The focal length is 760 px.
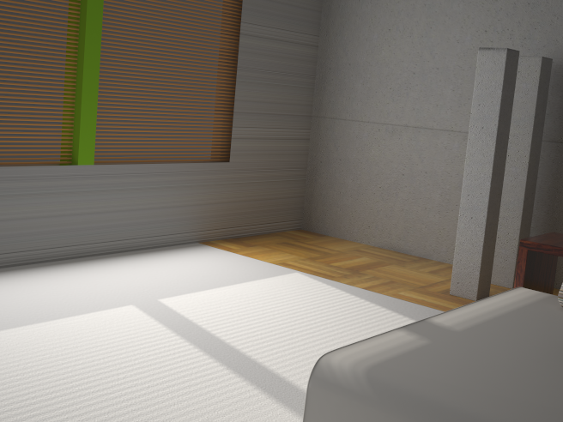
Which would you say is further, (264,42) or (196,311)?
(264,42)

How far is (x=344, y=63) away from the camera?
6.87 m

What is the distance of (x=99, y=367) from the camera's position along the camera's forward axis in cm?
338

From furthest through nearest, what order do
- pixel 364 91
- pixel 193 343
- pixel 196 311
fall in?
pixel 364 91, pixel 196 311, pixel 193 343

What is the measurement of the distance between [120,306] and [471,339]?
2.33 metres

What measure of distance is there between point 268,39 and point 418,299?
2697 millimetres

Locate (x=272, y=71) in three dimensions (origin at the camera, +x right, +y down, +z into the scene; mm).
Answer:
(-80, -1222, 6602)

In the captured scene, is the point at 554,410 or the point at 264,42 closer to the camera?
the point at 554,410

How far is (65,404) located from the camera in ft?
9.75

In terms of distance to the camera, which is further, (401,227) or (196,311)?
(401,227)

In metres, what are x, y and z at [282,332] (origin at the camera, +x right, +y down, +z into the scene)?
(0.01, 0.65, 4.12)

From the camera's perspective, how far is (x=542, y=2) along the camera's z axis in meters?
5.71

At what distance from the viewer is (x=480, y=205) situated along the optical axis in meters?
5.12

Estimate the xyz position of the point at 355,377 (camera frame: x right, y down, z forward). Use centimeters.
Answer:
(21, 47, 217)

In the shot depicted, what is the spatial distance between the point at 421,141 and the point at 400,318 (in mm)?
2249

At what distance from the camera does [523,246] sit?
11.3ft

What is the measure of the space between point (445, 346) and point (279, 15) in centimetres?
465

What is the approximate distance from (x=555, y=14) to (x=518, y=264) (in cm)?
293

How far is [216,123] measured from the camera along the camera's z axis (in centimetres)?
650

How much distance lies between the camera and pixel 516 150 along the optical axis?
5.55m

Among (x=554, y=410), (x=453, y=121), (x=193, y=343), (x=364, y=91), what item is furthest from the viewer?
(x=364, y=91)

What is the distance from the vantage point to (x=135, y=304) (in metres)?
4.36

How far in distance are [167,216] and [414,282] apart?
1.95m
